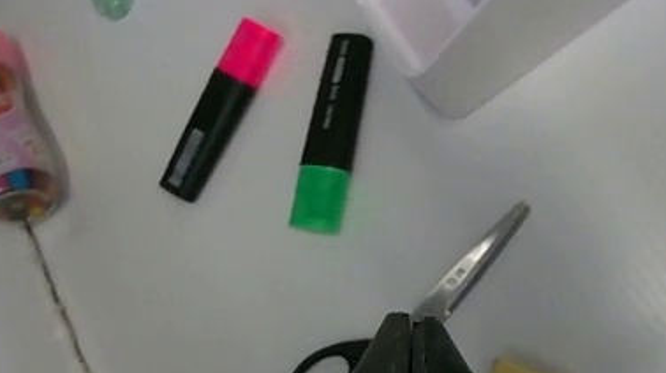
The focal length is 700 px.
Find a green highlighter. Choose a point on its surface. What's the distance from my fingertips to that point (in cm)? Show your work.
Where the fingertips would meet: pixel (410, 330), depth ≈ 14.9 cm
Green highlighter: pixel (328, 134), depth ≈ 34.8 cm
Forward = object depth − fingertip depth = 34.8 − 14.9 = 19.9 cm
Right of the fingertips ≈ -4.5 cm
Down from the fingertips ≈ -6.9 cm
Distance = √(forward² + right² + down²) = √(19.9² + (-4.5)² + (-6.9)²) = 21.5 cm
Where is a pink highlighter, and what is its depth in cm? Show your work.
Location: (221, 109)
Edges: (175, 196), (265, 25)
Size in the image = √((265 − 175)² + (196 − 25)²) = 193 px
True size ≈ 10.4 cm
Depth = focal length × true size ÷ size in the image = 700 × 10.4 ÷ 193 = 37.7 cm
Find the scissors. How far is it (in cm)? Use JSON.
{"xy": [473, 261], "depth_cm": 32.9}
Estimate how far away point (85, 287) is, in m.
0.398
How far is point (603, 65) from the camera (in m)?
0.326
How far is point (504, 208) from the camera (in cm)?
33.0
